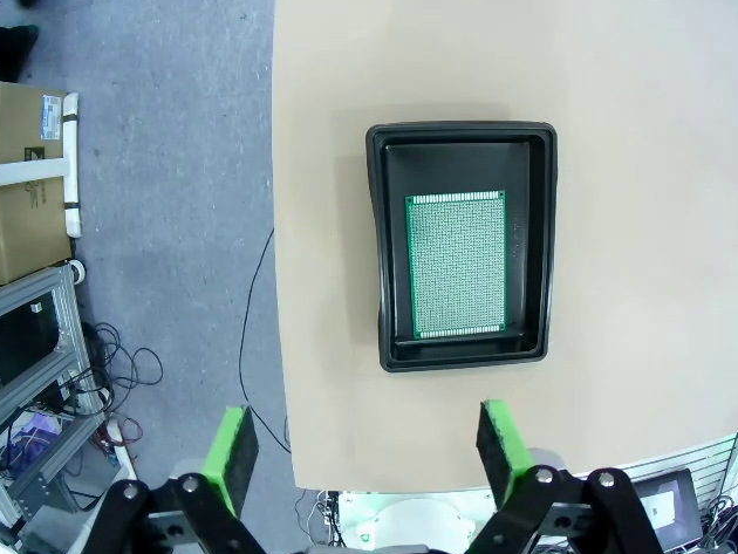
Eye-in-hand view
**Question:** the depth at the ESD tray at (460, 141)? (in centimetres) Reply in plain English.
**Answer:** It's roughly 29.7cm from the lens.

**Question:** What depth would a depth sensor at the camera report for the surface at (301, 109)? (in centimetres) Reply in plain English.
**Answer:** Close to 30.4cm.

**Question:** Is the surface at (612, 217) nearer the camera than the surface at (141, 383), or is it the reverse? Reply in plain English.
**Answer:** The surface at (612, 217) is closest.

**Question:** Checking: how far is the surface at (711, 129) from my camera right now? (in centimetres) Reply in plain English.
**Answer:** Depth: 29.8cm.

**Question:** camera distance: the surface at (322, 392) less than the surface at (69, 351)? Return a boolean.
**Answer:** True

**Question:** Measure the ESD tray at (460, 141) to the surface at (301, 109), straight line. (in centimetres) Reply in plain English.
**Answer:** Close to 12.3cm.

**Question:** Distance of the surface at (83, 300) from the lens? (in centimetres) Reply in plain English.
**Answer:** That's 129.0cm.

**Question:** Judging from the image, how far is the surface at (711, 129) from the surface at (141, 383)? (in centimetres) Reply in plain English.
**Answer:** About 169.4cm, straight-line.

